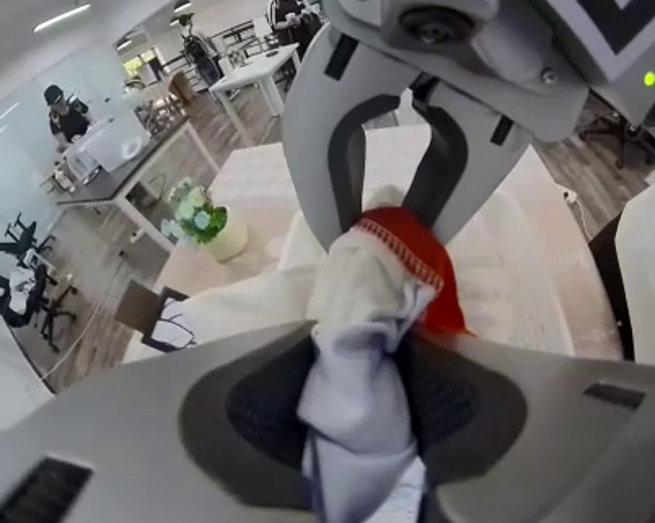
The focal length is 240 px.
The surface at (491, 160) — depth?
9.2 cm from the camera.
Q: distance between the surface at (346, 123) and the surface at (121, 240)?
Around 281.6 cm, point to point.
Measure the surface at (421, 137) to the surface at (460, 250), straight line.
That's roughly 37.7 cm.
